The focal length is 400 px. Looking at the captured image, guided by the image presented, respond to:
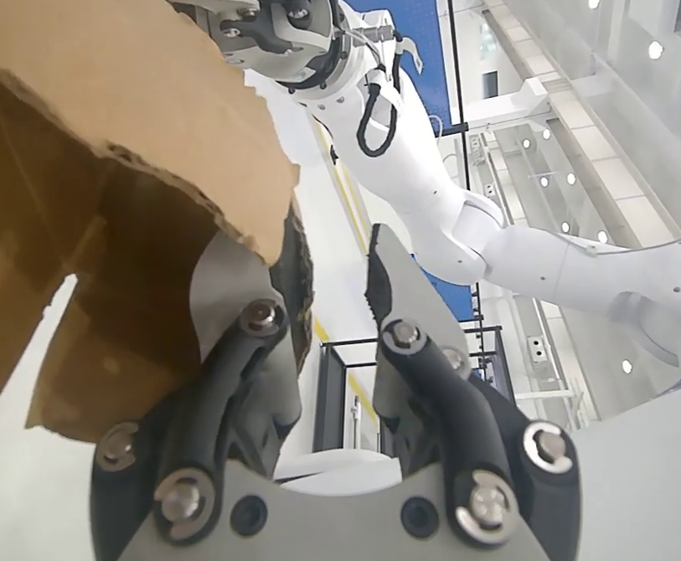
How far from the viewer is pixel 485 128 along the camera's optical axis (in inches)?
247.96

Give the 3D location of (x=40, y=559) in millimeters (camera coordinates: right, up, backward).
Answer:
(-183, -172, -246)

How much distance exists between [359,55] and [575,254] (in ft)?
1.19

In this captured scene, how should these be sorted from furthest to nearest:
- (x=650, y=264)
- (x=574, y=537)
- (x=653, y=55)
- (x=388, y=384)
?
(x=653, y=55) → (x=650, y=264) → (x=388, y=384) → (x=574, y=537)

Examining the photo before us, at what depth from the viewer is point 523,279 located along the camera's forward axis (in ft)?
1.66

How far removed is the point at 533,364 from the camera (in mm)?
5284

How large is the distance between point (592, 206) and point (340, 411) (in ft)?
16.33

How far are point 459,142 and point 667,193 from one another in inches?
132.30

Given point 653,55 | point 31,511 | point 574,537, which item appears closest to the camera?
point 574,537

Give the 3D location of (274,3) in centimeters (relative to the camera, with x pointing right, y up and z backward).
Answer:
(-3.1, 12.9, -17.2)

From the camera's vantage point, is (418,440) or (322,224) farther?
(322,224)

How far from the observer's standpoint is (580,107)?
222.76 inches

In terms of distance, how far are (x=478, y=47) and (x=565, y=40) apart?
1316mm

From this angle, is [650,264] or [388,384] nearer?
[388,384]

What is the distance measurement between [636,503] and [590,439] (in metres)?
0.07

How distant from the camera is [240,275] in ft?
0.33

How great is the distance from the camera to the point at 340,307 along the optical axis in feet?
10.43

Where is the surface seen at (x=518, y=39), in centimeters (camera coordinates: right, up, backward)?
(297.4, 397.4, -615.8)

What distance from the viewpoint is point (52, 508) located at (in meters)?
0.26

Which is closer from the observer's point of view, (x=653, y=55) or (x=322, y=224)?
(x=322, y=224)

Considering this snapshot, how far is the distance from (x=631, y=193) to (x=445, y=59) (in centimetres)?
377.6

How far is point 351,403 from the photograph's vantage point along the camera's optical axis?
287.6 cm

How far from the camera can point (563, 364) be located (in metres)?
5.32
